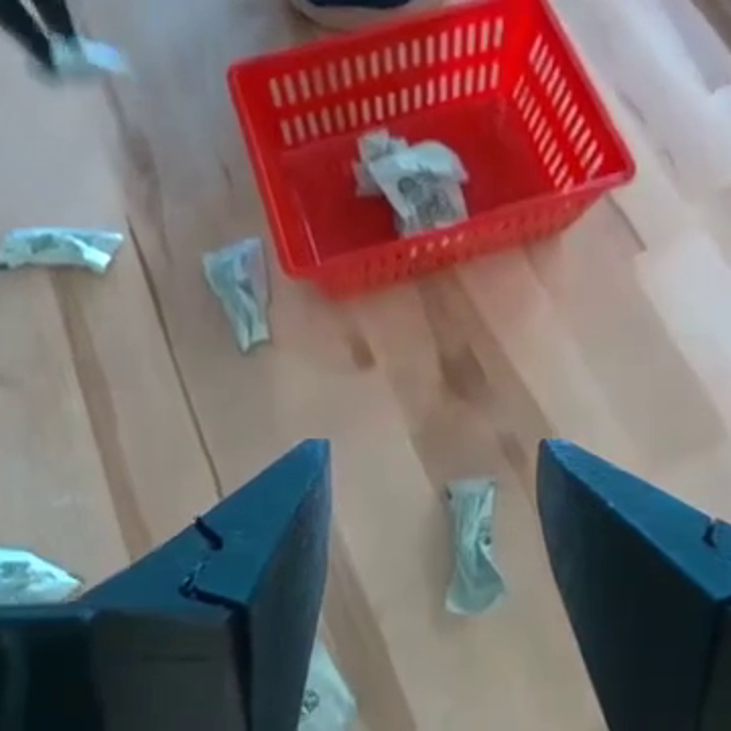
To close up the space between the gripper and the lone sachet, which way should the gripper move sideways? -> right
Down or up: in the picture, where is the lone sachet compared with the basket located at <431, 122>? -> down
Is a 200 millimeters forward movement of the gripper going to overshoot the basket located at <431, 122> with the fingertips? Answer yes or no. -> no
